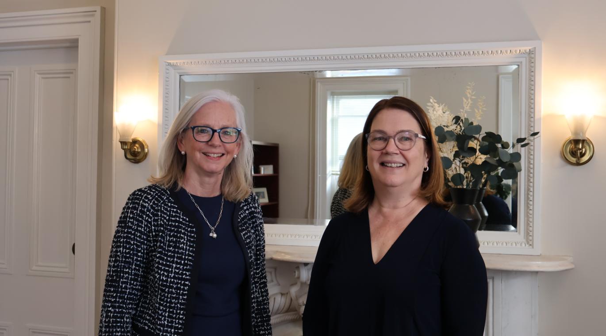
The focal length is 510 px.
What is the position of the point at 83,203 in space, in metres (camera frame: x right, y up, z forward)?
(-1.38, -0.22, 3.19)

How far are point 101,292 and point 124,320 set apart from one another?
1.74 meters

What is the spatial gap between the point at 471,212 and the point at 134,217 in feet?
4.43

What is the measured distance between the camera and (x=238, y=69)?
9.46 ft

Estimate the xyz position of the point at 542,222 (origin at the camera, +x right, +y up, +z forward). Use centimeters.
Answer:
(119, -27, 253)

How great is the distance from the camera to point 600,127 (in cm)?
247

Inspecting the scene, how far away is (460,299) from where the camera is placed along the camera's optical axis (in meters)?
1.25

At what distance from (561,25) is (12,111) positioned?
3.41 meters

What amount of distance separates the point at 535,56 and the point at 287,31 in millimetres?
1295

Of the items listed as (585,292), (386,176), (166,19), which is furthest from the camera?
(166,19)

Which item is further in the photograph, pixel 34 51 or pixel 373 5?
pixel 34 51

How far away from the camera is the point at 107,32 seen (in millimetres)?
3201

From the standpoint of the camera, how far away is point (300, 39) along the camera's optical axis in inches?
111

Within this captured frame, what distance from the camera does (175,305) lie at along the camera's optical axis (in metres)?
1.58

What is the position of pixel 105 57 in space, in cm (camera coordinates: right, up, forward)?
(-124, 70, 320)

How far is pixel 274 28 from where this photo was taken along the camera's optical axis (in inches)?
113

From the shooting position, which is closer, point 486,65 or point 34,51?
point 486,65

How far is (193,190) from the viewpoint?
1765 millimetres

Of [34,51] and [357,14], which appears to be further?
[34,51]

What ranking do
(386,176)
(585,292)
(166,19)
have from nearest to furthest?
1. (386,176)
2. (585,292)
3. (166,19)

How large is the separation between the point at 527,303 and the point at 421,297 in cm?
155

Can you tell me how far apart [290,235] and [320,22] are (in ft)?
3.91

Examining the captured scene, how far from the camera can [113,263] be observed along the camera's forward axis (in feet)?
5.16
